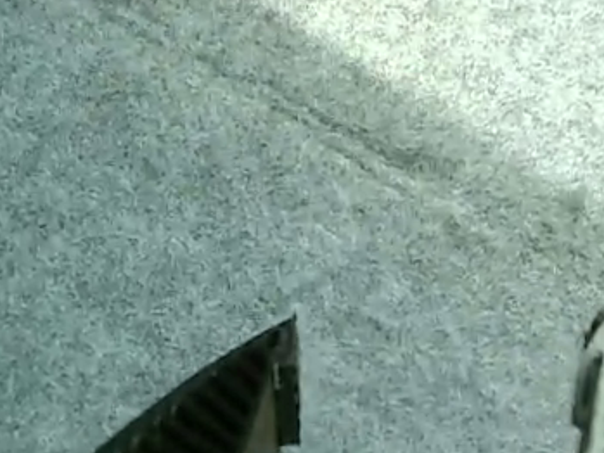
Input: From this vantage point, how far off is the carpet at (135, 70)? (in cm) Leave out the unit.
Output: 23.4
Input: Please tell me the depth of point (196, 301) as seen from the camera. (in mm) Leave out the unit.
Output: 223
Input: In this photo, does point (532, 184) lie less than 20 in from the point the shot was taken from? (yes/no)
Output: yes
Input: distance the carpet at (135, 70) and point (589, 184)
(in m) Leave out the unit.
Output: 0.137
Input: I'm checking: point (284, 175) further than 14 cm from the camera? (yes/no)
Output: yes
